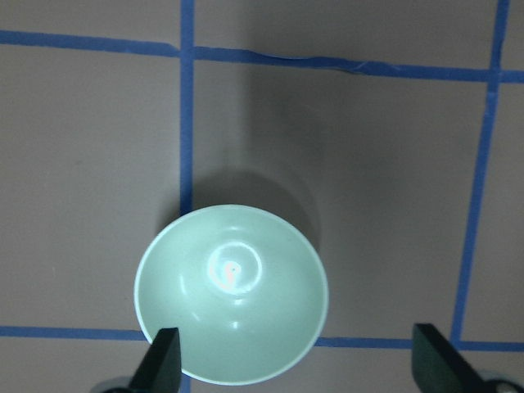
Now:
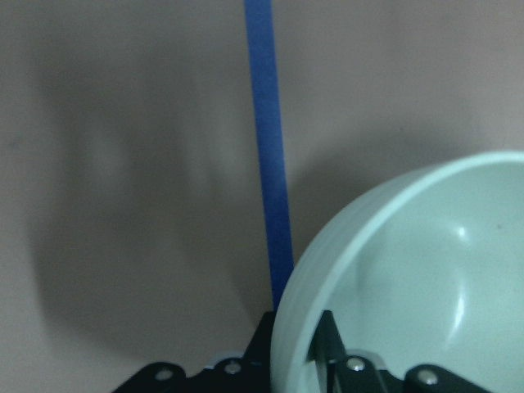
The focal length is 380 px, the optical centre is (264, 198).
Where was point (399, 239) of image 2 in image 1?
[238, 236]
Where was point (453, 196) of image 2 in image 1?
[259, 220]
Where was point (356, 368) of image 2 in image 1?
on the gripper
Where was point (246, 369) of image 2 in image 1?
on the gripper
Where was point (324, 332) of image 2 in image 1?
on the gripper
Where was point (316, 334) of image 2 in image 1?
on the gripper
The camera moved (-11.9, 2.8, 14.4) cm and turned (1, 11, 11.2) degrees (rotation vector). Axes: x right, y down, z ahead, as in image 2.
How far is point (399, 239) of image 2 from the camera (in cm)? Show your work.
Match in image 1: (238, 236)
Lens distortion: small
Corrected for the turn = (238, 236) rotated by (-1, -11, -11.2) degrees = (172, 256)
Parallax in x = 172 - 399 = -227 px
Pixels from centre = 172 - 264 = -92 px
Depth = (focal length * move right - pixels from centre * move ahead) / parallax = (380 * (-11.9) - (-92) * 14.4) / (-227) = (-4522 - (-1324.8)) / (-227) = -3197.2 / (-227) = 14.1 cm
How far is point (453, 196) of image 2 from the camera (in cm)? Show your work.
Match in image 1: (259, 220)
Lens distortion: small
Corrected for the turn = (259, 220) rotated by (-1, -11, -11.2) degrees = (191, 235)
Parallax in x = 191 - 453 = -262 px
Pixels from centre = 191 - 264 = -73 px
Depth = (focal length * move right - pixels from centre * move ahead) / parallax = (380 * (-11.9) - (-73) * 14.4) / (-262) = (-4522 - (-1051.2)) / (-262) = -3470.8 / (-262) = 13.2 cm
